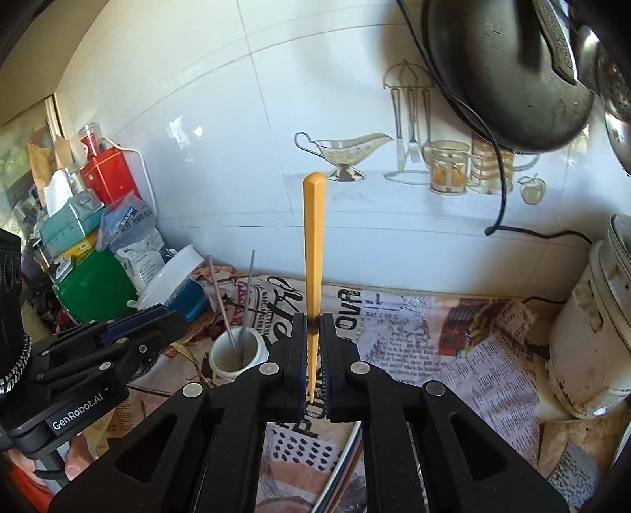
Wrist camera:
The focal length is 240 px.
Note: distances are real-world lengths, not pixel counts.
The vector from pixel x=217, y=352 to pixel x=307, y=467 has a length of 0.225 m.
From the lens, pixel x=339, y=99 is about 0.255 m away.
Of the two, pixel x=234, y=267 and pixel x=301, y=211, the farther is pixel x=234, y=267.
Pixel x=332, y=322 sits 0.110 m from the camera.
The camera sees pixel x=307, y=467 at a depth of 0.254 m.
Seen from the camera, pixel x=174, y=147 lies at a depth of 0.383 m.
The depth of pixel x=217, y=352 is 0.345 m.
